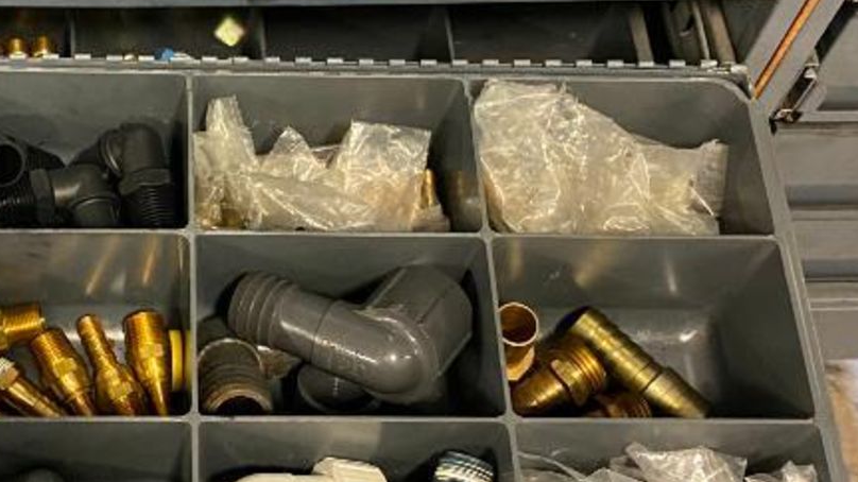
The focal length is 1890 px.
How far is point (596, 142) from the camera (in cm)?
70.6
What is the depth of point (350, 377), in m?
0.65
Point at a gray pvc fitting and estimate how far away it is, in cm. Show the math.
Location: (364, 331)
Opposite edges: (228, 312), (466, 341)
Size in pixels = sqrt((466 - 228)**2 + (341 - 312)**2) = 240 px
Physical size ~ 8.3 cm
Distance = focal length * physical size / size in pixels = 1890 * 8.3 / 240 = 65.4 cm
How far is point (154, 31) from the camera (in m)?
0.73
